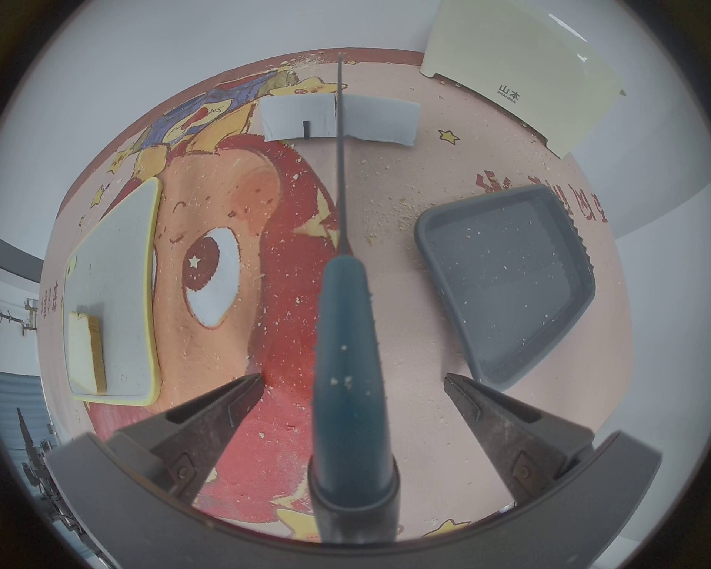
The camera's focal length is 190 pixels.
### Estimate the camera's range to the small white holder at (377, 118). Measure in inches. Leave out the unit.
4.2

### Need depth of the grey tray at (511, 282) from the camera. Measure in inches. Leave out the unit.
4.0

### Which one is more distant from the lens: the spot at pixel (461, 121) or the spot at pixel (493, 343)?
spot at pixel (461, 121)

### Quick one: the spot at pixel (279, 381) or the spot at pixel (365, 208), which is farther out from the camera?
spot at pixel (365, 208)

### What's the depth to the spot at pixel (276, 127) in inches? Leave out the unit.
4.3

